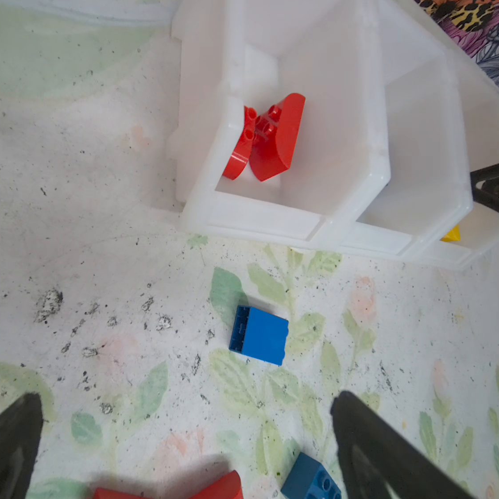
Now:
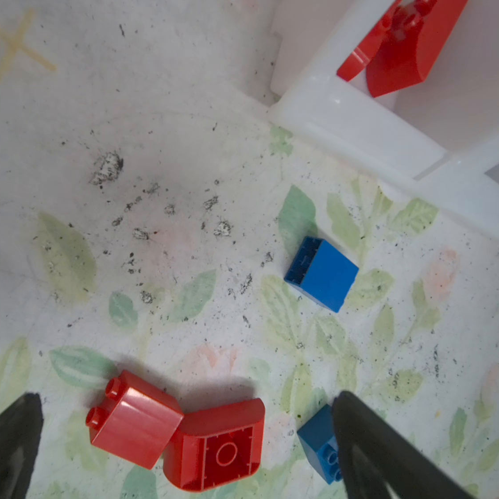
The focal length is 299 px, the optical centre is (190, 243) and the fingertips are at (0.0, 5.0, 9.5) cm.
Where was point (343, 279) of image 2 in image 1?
[277, 334]
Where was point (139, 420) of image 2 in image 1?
out of view
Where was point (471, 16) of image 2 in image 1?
[312, 114]
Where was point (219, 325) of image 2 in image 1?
[180, 411]
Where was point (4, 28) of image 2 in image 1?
out of view
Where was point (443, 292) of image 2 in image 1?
[370, 313]
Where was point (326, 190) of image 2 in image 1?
[244, 262]
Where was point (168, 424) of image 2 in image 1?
out of view
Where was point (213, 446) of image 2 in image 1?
out of view
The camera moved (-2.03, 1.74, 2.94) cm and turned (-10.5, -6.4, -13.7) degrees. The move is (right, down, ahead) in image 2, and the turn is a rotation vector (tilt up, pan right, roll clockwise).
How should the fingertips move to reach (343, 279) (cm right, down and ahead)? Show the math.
In image 1: (277, 334)
Lens distortion: small
Corrected for the turn = (277, 334) rotated by (10.5, 6.4, 13.7) degrees = (292, 301)
Disparity in x = 292 − 343 = -51 px
Pixels from centre = 292 − 190 = 102 px
Depth = (focal length × move right − pixels from centre × move ahead) ÷ disparity = (299 × (-2.03) − 102 × 2.94) ÷ (-51) = (-606.97 − 299.88) ÷ (-51) = -906.85 ÷ (-51) = 17.8 cm
Right of the camera ≈ 9.2 cm
Down from the camera ≈ 2.0 cm
Offset = (right, down, depth) − fingertips = (9.2, 2.0, 17.8) − (0.0, 5.0, 9.5) = (9.2, -3.0, 8.3) cm
Between the fingers? no
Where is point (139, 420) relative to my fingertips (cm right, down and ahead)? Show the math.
In image 1: out of view, so can't triangulate
Depth by eye ≈ 14.7 cm
Right of the camera ≈ -2.5 cm
Down from the camera ≈ 8.2 cm
Offset = (right, down, depth) − fingertips = (-2.5, 8.2, 14.7) − (0.0, 5.0, 9.5) = (-2.5, 3.2, 5.2) cm
Between the fingers? no
